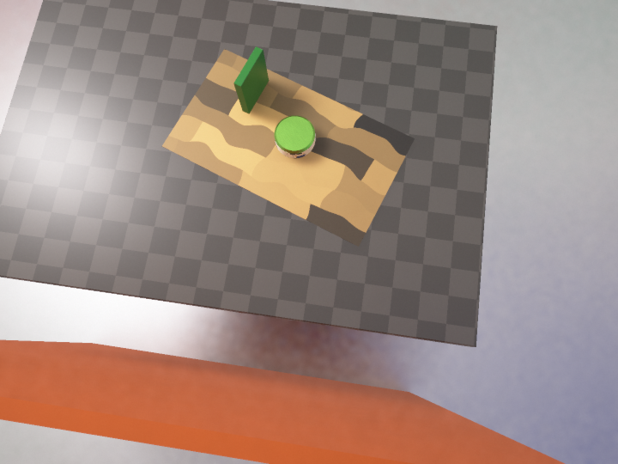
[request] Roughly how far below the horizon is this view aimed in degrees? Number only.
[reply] 76
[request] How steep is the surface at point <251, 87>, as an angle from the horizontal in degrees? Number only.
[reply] 90
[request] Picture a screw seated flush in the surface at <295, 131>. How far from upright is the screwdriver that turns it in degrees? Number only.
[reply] 0
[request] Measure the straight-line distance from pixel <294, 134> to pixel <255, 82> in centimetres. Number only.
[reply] 13.5
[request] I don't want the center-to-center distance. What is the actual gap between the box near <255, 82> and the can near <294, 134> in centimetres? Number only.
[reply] 7.5
